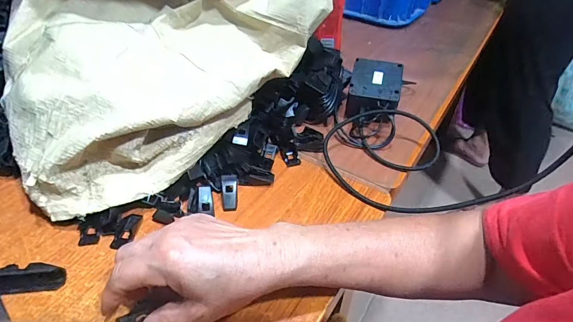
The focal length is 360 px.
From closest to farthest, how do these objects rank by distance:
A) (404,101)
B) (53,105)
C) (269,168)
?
(53,105) → (269,168) → (404,101)

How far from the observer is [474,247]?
314mm

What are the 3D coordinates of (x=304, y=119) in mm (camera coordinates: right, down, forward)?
(26, -60, 518)

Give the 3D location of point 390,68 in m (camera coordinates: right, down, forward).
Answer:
(0.152, -0.134, 0.524)

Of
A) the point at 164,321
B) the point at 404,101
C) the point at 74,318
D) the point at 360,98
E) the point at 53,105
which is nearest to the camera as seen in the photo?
the point at 164,321

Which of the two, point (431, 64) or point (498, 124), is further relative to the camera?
point (498, 124)

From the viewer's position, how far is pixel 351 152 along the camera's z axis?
478mm

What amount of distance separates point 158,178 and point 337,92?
282mm

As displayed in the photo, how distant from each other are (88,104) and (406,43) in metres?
0.663

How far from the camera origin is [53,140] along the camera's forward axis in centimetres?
35.2

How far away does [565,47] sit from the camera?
950 mm

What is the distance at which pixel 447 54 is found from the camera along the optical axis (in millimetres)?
762

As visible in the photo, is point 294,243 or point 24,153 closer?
point 294,243

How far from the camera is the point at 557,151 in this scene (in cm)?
166.5

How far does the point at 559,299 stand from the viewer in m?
0.228

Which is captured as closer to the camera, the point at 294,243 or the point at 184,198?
the point at 294,243

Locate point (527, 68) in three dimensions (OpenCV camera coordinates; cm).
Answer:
(66.7, -25.8, 99.8)

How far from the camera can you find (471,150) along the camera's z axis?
142.6 centimetres

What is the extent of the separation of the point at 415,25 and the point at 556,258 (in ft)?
2.443

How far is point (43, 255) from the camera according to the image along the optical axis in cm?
34.7

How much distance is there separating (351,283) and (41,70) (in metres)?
0.386

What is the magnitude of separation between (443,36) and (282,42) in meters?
0.553

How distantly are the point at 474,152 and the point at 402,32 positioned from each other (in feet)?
2.625
